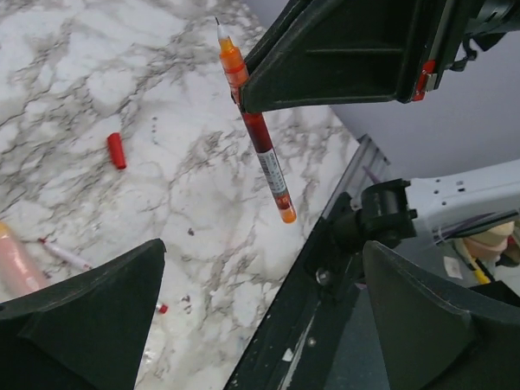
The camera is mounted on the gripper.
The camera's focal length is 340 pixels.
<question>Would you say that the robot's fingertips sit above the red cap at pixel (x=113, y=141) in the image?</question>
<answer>No.</answer>
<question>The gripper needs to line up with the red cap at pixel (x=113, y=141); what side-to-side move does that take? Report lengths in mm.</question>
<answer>For the red cap at pixel (x=113, y=141): 178 millimetres left.</answer>
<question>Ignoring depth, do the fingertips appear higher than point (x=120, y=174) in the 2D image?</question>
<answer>No.</answer>
